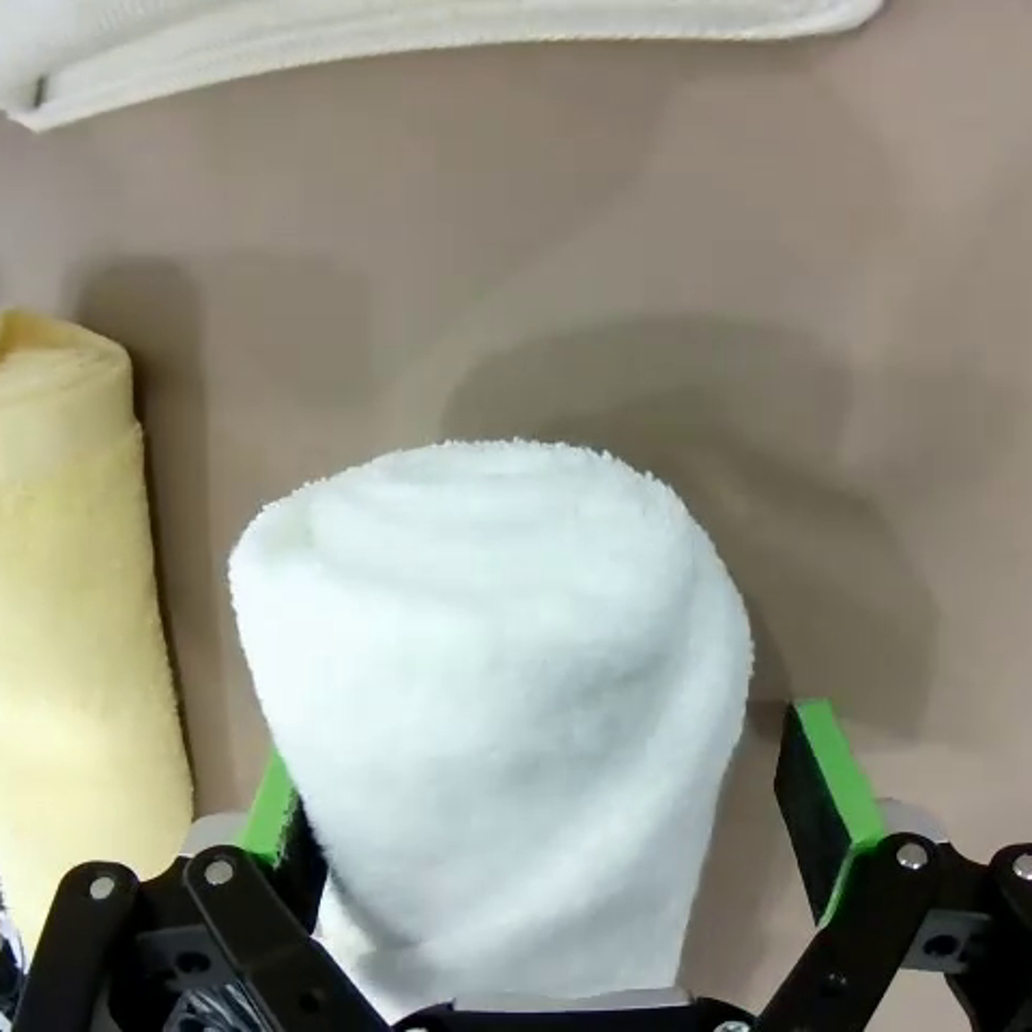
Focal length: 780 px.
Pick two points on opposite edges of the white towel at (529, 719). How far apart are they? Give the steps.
Physical size ≈ 6.9 cm
Opposite edges: (290, 766), (752, 677)
Size in pixels = √((752 − 290)² + (766 − 677)²) = 470 px
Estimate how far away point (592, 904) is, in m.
0.105
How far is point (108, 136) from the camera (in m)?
0.190
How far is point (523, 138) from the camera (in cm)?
14.5
